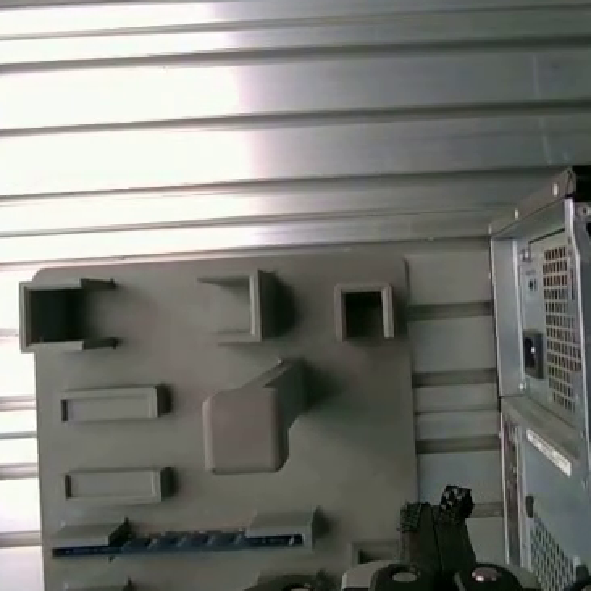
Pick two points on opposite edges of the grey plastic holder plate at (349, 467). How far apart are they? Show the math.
Real size ≈ 21.6 cm
Opposite edges: (40, 448), (412, 429)
Size in the image = √((412 − 40)² + (448 − 429)²) = 372 px
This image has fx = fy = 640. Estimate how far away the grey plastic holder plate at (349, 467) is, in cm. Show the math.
Depth = focal length × real size ÷ size in the image = 640 × 21.6 ÷ 372 = 37.2 cm
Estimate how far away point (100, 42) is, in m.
0.383
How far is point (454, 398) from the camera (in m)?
0.381
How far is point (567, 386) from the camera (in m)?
0.282
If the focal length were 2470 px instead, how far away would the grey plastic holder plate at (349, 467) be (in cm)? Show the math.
Depth = focal length × real size ÷ size in the image = 2470 × 21.6 ÷ 372 = 143.4 cm
